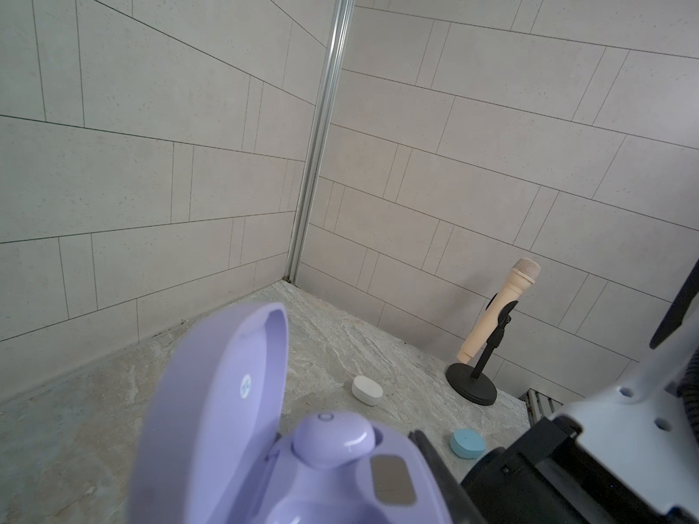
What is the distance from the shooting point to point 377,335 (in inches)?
29.88

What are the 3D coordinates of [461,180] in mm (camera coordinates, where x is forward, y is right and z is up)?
(712, 267, 179)

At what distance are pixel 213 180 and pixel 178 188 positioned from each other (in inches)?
2.85

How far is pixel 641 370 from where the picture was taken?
154 mm

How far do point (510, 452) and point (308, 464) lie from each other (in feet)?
0.383

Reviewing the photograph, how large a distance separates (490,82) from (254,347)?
76.7 centimetres

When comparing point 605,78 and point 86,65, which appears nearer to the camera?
point 86,65

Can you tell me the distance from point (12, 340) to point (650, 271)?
109.0 centimetres

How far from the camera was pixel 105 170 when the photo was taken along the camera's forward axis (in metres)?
0.413

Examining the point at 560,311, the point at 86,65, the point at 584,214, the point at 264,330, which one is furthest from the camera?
the point at 560,311

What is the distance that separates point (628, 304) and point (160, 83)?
954mm

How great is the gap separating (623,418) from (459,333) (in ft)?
2.220

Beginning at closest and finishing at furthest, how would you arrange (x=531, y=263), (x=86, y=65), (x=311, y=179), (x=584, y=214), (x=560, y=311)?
1. (x=86, y=65)
2. (x=531, y=263)
3. (x=584, y=214)
4. (x=560, y=311)
5. (x=311, y=179)

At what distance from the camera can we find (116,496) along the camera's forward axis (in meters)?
0.311

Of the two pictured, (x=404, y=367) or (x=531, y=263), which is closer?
(x=531, y=263)

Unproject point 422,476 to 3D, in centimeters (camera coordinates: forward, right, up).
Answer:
(6.9, 1.8, -4.9)

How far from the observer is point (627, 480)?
122mm

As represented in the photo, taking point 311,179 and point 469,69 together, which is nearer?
point 469,69

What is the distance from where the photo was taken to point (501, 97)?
651 mm

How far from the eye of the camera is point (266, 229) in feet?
2.561

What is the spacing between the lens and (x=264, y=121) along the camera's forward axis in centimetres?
64.6

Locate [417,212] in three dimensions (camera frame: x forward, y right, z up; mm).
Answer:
(766, 175, 115)

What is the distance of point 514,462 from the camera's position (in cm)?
13.4
